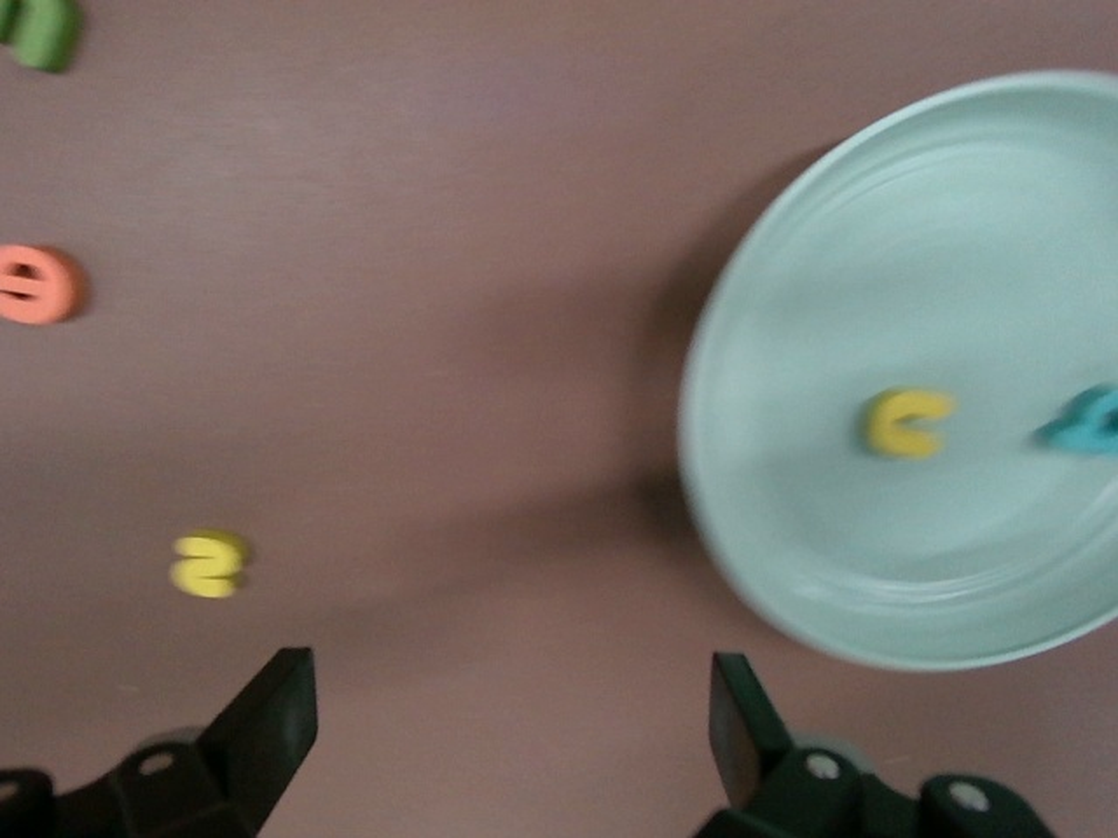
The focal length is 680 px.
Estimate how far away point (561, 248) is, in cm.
22.7
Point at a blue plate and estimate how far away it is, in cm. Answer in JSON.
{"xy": [940, 257], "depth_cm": 22.5}
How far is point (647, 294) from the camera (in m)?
0.23
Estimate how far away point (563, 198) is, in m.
0.22
